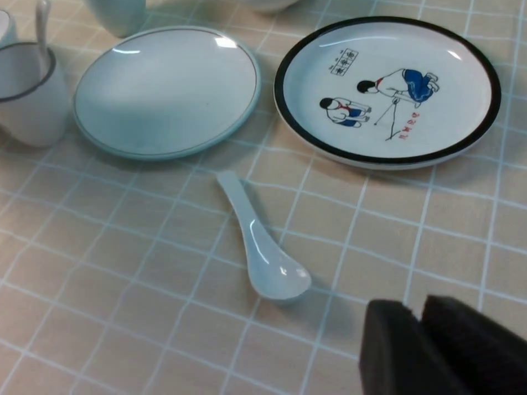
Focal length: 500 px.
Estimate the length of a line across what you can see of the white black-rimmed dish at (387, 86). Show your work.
True size ~ 19.3 cm
Opposite edges: (274, 93), (500, 93)
Apparent size = 500 - 274 = 226 px
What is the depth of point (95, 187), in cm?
44.9
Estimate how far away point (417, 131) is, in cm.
43.9
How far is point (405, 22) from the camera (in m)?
0.501
